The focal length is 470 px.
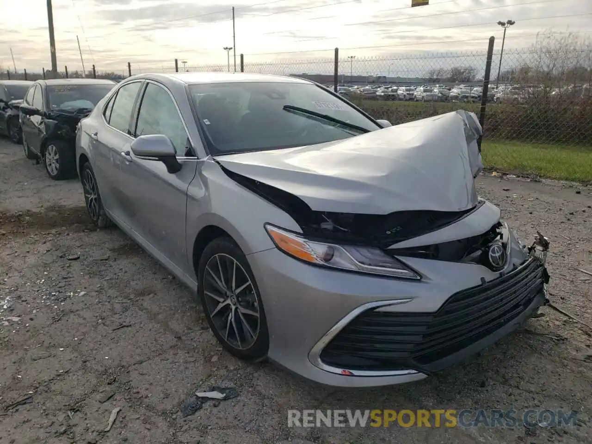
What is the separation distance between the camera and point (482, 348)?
226cm

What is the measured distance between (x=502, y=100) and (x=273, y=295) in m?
9.48

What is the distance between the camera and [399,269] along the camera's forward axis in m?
2.12

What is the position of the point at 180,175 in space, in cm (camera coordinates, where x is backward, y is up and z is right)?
(-301, 30, -73)

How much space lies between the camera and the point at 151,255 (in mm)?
3645

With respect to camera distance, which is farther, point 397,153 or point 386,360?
point 397,153

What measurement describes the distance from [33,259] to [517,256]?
4.02 meters

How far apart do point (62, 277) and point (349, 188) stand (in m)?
2.85

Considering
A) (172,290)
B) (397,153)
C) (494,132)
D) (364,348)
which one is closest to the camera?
(364,348)

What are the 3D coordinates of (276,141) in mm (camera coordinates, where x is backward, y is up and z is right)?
(-3203, 542, -130)

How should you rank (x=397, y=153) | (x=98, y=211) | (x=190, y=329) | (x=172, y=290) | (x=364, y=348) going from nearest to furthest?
(x=364, y=348) < (x=397, y=153) < (x=190, y=329) < (x=172, y=290) < (x=98, y=211)

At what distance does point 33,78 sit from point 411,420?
40607mm

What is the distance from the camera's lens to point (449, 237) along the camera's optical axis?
7.39 feet

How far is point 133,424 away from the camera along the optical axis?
90.0 inches

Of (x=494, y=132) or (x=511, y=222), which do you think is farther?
(x=494, y=132)

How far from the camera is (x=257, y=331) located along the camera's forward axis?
246 centimetres

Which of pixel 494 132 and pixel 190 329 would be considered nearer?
pixel 190 329

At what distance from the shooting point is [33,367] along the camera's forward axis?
2730 millimetres

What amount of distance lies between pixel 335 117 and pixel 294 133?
0.52m

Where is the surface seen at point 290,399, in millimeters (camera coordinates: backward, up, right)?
(-2445, -917, -30)

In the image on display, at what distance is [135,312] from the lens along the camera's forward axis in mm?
3373

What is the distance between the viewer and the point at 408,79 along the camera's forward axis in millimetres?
9125

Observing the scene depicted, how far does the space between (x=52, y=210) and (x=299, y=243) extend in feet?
15.8
